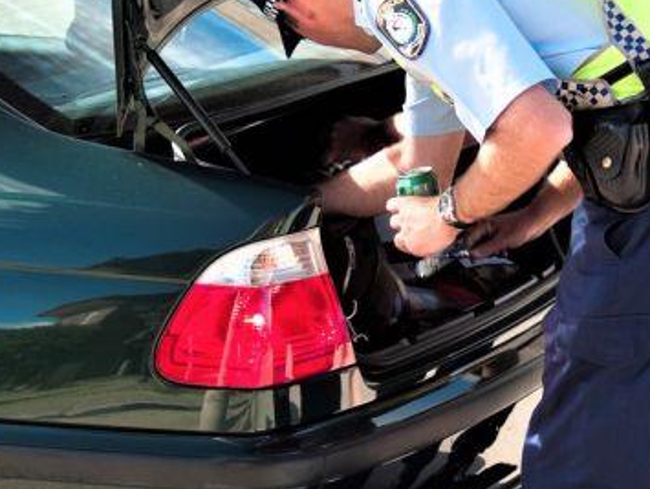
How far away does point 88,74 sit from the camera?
3686mm

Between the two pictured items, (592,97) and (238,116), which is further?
(238,116)

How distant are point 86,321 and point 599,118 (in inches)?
34.2

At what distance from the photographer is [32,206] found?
321 centimetres

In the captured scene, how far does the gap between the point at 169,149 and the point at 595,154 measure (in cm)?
78

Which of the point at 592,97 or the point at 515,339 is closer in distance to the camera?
the point at 592,97

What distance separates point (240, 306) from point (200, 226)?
145 mm

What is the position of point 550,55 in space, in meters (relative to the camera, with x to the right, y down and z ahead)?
(0.34, -0.29, 3.01)

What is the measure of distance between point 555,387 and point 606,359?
0.37ft

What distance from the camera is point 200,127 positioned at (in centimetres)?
357

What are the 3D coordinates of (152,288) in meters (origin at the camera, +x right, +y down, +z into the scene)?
(-0.27, 0.07, 3.13)

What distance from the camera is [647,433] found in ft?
10.4

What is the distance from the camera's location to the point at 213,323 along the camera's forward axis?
3130 mm

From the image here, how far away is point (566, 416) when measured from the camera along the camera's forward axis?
10.4ft

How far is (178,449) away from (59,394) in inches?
8.3

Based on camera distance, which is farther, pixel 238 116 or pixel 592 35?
pixel 238 116

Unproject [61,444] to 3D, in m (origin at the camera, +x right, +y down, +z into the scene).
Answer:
(-0.42, 0.32, 3.13)

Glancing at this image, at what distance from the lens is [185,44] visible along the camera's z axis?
4019 millimetres

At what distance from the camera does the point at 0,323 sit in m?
3.15

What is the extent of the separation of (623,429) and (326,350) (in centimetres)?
50

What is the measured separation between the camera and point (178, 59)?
3.98 meters
